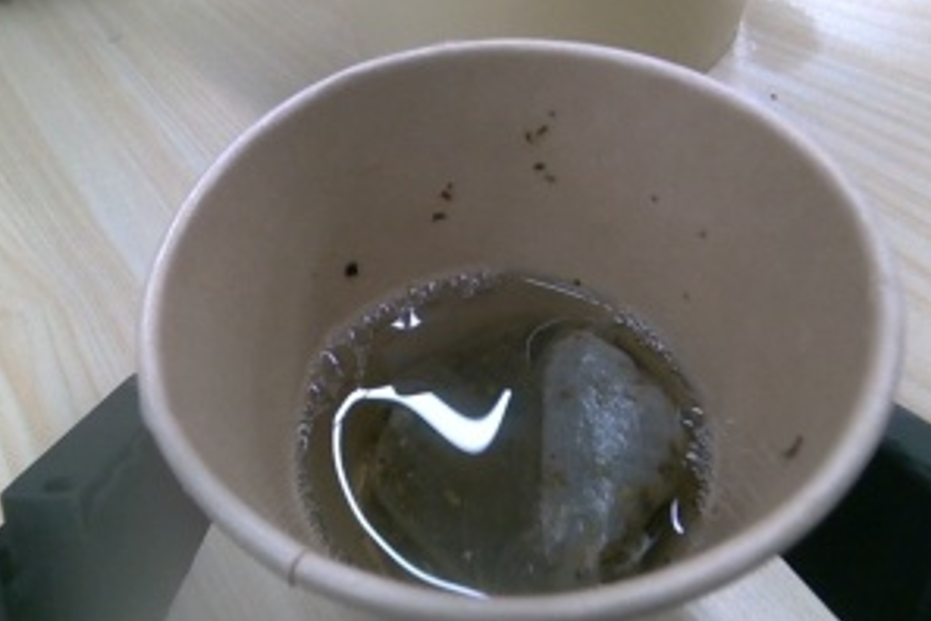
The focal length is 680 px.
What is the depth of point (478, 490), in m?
0.091
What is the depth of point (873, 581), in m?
0.068
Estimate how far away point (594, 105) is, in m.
0.087
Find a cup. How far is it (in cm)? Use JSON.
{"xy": [691, 211], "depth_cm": 8.2}
